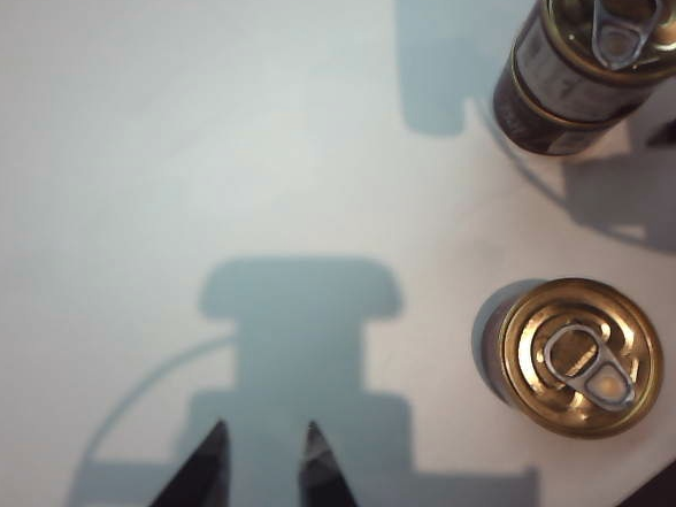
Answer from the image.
Lateral shift needed to align the end effector with the pull-tab lid seen at <580, 351>? Use centimetres. Answer: Best guess: 10.0cm to the right.
Camera-to-pull-tab lid seen at <580, 351> range? Use centimetres. Answer: Maybe 18.2cm.
